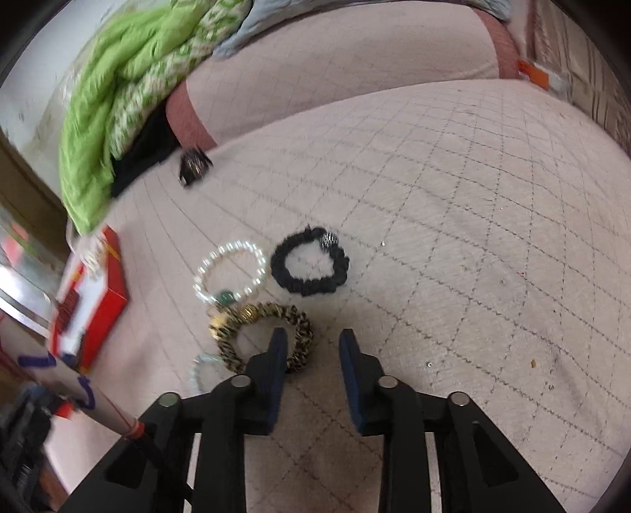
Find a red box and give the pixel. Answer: (107,300)
